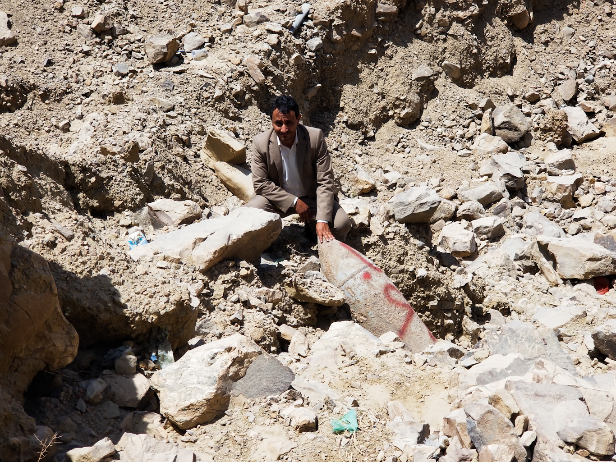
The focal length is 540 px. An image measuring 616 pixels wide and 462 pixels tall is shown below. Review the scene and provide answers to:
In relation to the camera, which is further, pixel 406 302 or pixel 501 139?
pixel 501 139

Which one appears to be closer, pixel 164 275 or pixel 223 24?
pixel 164 275

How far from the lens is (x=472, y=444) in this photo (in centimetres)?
231

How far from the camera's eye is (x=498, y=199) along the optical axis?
21.1 feet

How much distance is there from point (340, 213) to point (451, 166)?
10.1ft

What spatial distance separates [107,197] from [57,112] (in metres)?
1.74

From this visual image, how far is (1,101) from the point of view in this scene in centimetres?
537

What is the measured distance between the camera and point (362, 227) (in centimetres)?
461

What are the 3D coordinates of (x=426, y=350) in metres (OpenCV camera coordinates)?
(0.76, 0.77, 3.46)

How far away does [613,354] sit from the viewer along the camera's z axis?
139 inches

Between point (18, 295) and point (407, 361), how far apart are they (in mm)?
2090

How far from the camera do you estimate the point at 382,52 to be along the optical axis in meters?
7.44

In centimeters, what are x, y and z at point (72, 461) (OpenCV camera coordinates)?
(-89, 87, 204)

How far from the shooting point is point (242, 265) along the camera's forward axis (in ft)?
12.3

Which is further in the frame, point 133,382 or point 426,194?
point 426,194

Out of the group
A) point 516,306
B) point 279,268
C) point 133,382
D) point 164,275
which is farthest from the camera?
point 516,306

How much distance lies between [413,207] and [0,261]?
353 centimetres

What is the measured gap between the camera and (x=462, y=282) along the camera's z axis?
4.84 meters

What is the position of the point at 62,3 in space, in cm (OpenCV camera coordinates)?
(-288, -267, 635)

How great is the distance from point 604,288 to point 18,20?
22.2ft

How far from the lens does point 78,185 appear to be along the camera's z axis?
4285 millimetres

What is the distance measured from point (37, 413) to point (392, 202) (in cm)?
349

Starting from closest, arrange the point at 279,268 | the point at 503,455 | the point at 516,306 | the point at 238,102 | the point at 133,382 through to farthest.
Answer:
the point at 503,455, the point at 133,382, the point at 279,268, the point at 516,306, the point at 238,102
